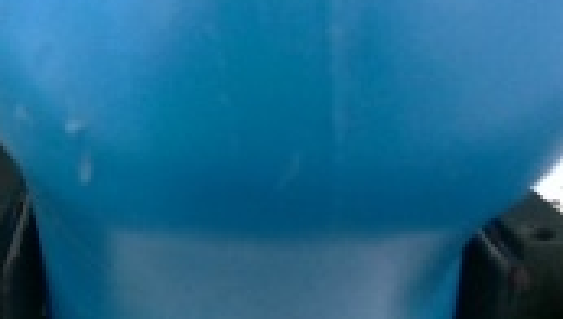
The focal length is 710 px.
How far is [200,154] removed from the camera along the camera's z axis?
47 millimetres

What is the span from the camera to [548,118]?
52 mm

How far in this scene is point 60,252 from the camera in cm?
6.7

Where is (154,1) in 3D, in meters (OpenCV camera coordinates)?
(-0.008, -0.010, 0.043)

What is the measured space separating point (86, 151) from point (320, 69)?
0.017m

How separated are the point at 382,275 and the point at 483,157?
0.014m

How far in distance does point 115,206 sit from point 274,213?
0.012 meters

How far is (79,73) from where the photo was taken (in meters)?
0.045

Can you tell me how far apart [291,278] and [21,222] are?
0.036 metres

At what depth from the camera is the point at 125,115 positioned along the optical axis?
0.046m

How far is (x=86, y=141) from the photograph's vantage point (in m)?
0.047

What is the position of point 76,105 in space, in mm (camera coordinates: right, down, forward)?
(-14, -4, 46)

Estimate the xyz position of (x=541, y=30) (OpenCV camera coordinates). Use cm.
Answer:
(1.6, -0.8, 4.9)

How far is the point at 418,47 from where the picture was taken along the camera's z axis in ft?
0.152

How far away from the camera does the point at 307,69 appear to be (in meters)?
0.046

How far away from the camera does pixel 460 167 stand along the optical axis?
0.051m
